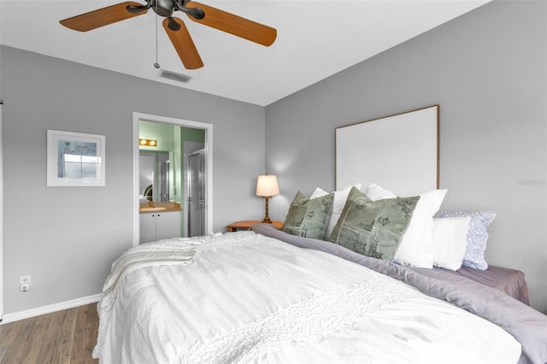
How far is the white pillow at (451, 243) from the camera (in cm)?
162.4
